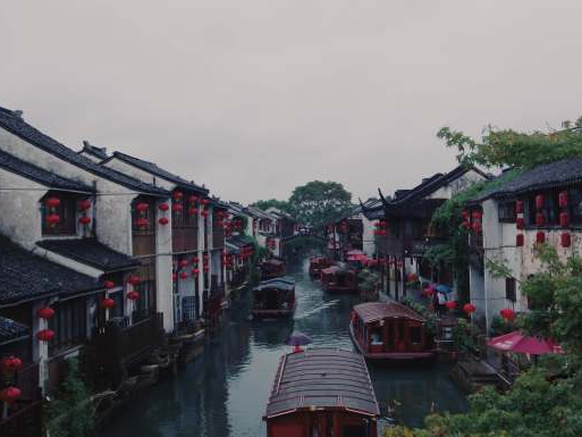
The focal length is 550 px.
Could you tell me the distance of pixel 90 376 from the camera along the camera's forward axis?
17047 millimetres

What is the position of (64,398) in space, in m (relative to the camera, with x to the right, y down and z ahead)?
(-6.35, 5.05, 15.52)

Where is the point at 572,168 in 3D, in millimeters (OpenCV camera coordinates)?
(9010, -1597, 17419)

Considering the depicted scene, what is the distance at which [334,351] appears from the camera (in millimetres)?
16852

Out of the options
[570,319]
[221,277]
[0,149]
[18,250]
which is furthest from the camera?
[221,277]

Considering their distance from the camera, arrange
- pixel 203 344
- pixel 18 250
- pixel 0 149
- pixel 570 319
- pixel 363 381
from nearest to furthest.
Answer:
pixel 570 319, pixel 363 381, pixel 18 250, pixel 0 149, pixel 203 344

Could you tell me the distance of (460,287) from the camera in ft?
96.3

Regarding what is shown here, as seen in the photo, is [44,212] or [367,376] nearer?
[367,376]

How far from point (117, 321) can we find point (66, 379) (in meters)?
3.06

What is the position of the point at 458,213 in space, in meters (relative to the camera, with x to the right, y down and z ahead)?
(8.69, -0.23, 28.27)

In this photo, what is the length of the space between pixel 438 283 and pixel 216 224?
586 inches

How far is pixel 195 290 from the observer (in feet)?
98.9

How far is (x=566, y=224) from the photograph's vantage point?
16.6 metres

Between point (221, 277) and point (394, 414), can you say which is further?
point (221, 277)

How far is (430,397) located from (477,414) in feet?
42.4

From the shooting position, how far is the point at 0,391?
37.5 feet

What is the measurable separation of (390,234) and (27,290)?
85.3 feet

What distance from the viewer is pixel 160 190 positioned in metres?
23.4

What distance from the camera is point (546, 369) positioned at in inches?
319

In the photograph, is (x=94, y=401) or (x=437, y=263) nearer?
(x=94, y=401)

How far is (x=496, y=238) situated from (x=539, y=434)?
18734 millimetres

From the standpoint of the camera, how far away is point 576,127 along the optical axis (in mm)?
7989

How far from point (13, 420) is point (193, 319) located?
56.6ft
